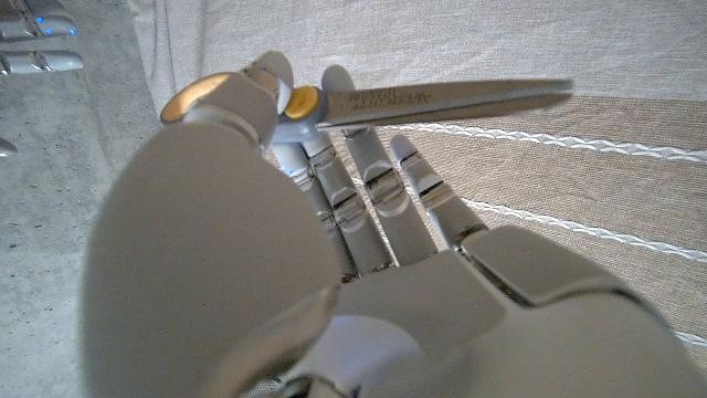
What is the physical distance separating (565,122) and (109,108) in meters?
1.047

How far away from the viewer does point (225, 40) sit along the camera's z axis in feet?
1.876

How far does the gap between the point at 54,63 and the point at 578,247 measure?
2.163 feet

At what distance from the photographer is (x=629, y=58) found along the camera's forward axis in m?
0.288

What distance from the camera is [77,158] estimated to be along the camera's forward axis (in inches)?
26.16

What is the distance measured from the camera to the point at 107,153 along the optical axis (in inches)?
28.15

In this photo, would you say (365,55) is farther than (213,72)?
No

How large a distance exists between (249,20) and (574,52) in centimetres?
57.4

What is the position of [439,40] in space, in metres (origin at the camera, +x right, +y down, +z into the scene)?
(0.137, -0.229, 0.372)

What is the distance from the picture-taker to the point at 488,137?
378 millimetres

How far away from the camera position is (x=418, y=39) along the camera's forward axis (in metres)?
0.385

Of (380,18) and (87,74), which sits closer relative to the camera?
(380,18)

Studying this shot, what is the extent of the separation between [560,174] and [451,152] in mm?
149

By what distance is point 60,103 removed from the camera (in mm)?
619

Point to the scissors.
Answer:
(365, 102)

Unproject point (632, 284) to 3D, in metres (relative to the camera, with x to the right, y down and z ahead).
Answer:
(0.398, 0.102, 0.345)

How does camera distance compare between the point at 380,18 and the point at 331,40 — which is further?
the point at 331,40

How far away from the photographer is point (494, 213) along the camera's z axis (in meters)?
0.406
